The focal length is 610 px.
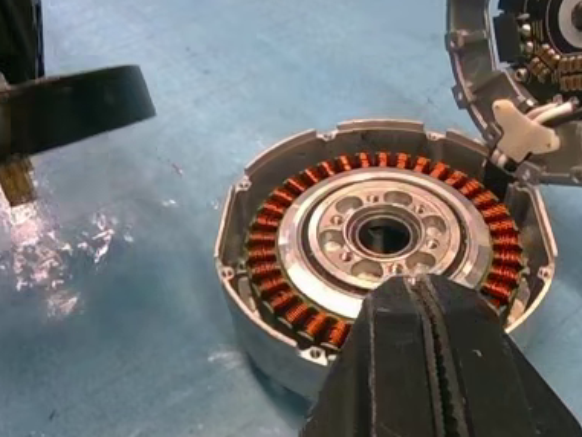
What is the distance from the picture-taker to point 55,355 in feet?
0.626

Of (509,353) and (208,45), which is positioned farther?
(208,45)

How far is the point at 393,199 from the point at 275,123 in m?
0.096

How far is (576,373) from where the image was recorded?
0.171 meters

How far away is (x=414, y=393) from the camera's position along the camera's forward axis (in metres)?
0.069

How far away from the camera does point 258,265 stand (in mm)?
174

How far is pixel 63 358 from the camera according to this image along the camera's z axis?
0.190 metres

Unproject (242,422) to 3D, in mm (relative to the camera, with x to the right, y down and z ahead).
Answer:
(-13, 57, 170)

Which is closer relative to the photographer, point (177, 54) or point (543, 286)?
point (543, 286)

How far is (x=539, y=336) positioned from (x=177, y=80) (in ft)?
0.673

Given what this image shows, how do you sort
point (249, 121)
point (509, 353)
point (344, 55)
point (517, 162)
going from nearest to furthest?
point (509, 353) < point (517, 162) < point (249, 121) < point (344, 55)

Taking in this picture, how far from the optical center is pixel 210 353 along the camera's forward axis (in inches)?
7.36

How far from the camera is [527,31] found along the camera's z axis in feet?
0.567

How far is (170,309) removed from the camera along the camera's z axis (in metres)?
0.200

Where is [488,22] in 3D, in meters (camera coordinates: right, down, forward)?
(0.061, -0.061, 0.182)

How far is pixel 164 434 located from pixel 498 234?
112mm

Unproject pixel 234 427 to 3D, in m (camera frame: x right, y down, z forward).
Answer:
(-0.016, 0.058, 0.169)

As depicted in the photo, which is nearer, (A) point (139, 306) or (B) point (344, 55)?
(A) point (139, 306)

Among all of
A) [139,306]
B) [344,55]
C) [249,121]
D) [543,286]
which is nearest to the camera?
[543,286]

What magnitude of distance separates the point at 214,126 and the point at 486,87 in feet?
0.414

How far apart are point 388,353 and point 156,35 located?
0.294 metres

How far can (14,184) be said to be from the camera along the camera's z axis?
178 millimetres

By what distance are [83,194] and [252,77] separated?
0.102 metres
